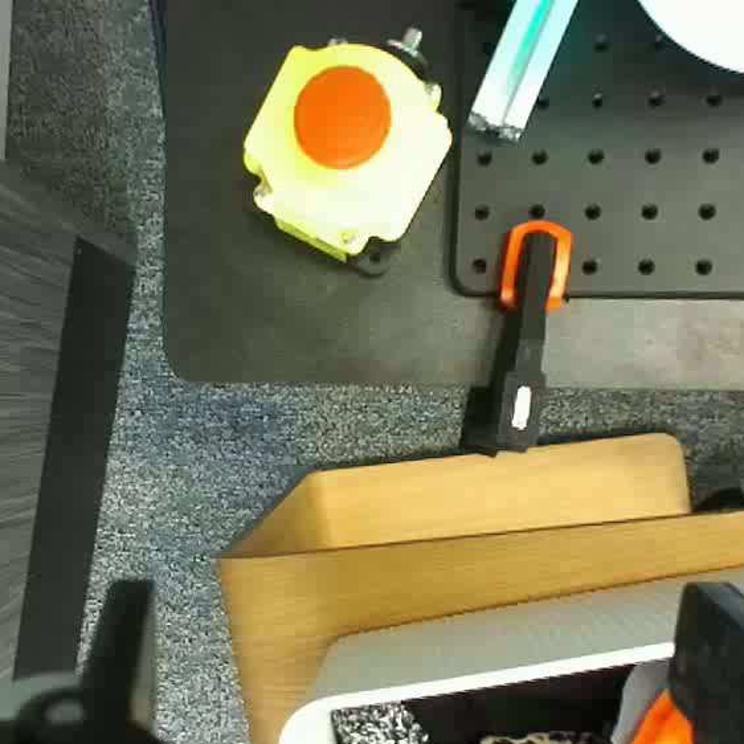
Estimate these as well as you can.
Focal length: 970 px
[request] The red button: how wide?
[reply] around 0.045 m
[request] For this image, determine the depth of the red button.
[reply] around 0.455 m
